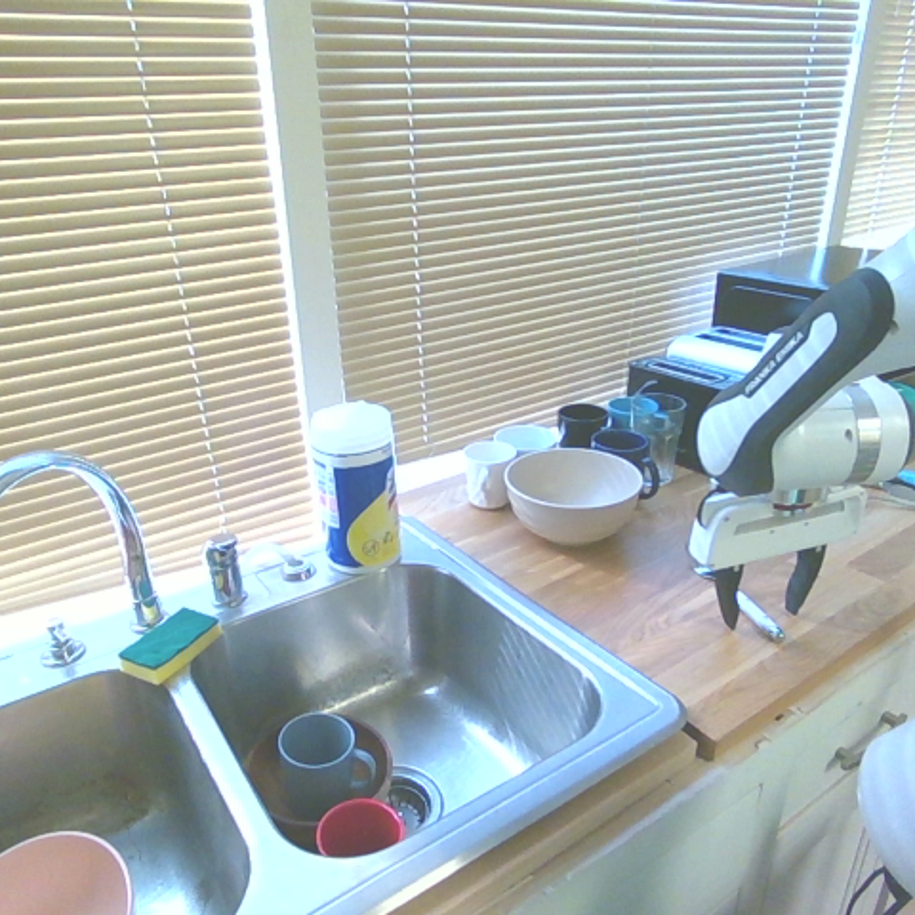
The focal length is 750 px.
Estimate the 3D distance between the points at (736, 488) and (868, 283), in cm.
21.6
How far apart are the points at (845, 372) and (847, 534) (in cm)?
37.8
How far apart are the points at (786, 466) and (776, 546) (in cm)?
20.7
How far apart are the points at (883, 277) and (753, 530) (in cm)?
35.8
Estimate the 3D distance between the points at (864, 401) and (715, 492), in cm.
17.4
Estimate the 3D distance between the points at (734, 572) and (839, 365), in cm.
35.4
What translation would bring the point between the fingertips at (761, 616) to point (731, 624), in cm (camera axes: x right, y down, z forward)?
-4.5, 0.4, -2.2
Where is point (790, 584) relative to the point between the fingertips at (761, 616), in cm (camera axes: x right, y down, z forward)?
3.4, -3.8, 0.2
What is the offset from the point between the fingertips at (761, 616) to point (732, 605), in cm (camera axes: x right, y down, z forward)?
-5.0, -2.0, -3.6
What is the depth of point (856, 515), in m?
0.826
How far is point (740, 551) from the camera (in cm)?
80.5
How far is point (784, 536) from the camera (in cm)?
81.3
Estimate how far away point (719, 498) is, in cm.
78.8
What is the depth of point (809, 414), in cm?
58.8
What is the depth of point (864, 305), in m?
0.508
